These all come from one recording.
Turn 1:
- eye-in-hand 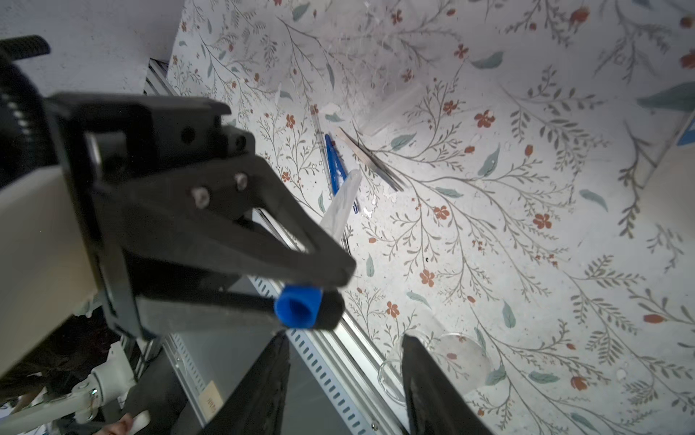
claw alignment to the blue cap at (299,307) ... 1.6 centimetres to the left, 1.7 centimetres up
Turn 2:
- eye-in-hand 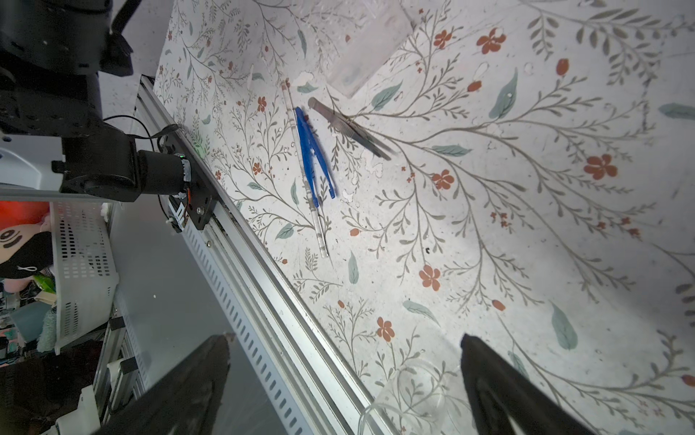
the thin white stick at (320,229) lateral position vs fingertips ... 2.4 centimetres to the left
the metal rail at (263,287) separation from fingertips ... 24.3 centimetres
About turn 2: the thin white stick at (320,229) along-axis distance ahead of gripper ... 16.1 centimetres
